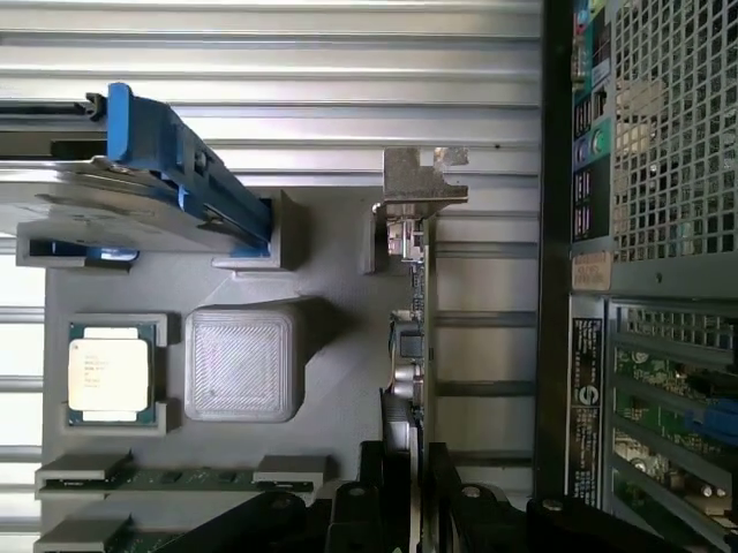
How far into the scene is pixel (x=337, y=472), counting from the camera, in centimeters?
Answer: About 24.8 centimeters.
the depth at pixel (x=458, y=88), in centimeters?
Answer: Around 25.9 centimeters.
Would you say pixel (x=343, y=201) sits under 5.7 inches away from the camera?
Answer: no
